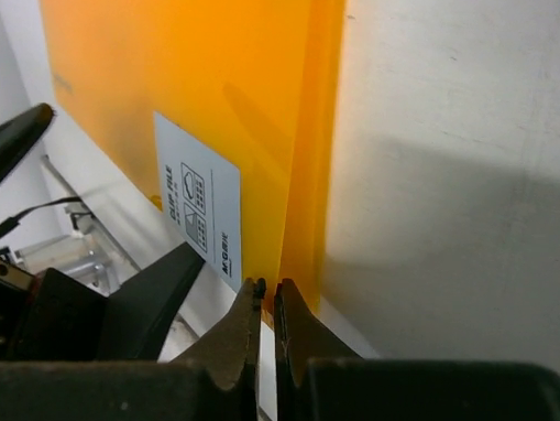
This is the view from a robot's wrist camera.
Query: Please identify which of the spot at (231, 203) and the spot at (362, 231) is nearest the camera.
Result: spot at (362, 231)
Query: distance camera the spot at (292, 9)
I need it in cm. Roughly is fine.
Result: 11
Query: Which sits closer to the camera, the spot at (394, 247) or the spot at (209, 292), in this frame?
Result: spot at (394, 247)
